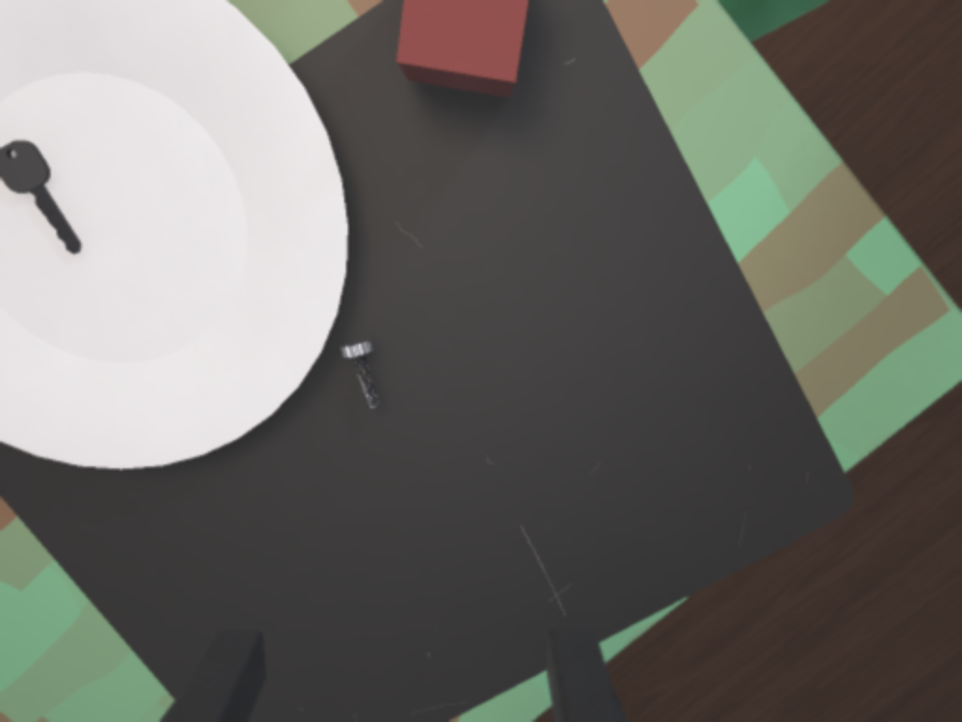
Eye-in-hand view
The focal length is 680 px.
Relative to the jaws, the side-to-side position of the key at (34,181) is 0.179m left.
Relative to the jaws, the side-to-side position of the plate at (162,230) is 0.127m left.
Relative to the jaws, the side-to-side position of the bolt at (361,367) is 0.040m left.
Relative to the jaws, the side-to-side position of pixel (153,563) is 0.153m left.
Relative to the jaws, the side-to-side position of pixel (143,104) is 0.129m left.
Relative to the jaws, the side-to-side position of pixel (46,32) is 0.164m left.
